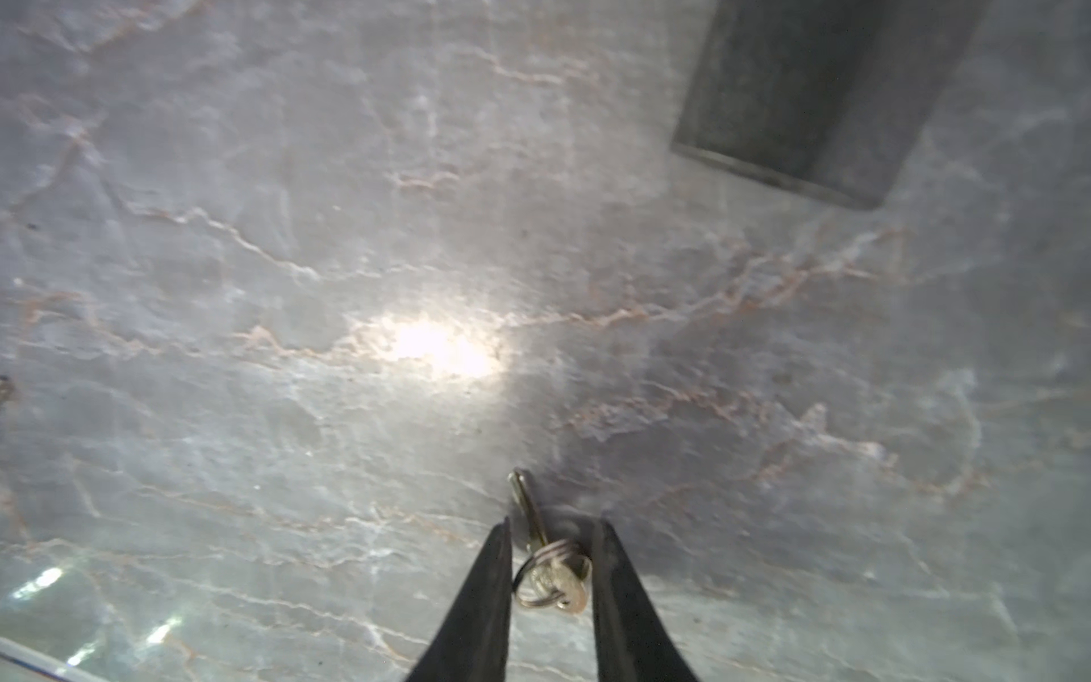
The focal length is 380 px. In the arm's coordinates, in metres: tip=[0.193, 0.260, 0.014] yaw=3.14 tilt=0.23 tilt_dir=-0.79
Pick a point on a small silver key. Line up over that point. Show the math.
Small silver key: pixel (557, 581)
Where the gripper would land: (549, 537)
Offset right in the picture ≈ 0.003 m
Offset up in the picture ≈ -0.011 m
Picture right, in the arm's axes = (cos(yaw), sin(yaw)) = (cos(3.14), sin(3.14)) = (-1.000, 0.002)
Picture up, in the arm's axes = (-sin(yaw), cos(yaw)) = (-0.002, -1.000)
Move = offset right · picture right + offset up · picture up = 0.003 · (-1.000, 0.002) + (-0.011) · (-0.002, -1.000) = (-0.003, 0.011) m
Goal = tip + move = (0.193, 0.260) + (-0.003, 0.011) = (0.190, 0.271) m
Length of the move = √((-0.003)² + 0.011²) = 0.011 m
Lined up before the move (within 0.02 m)? 0.011 < 0.02, so yes
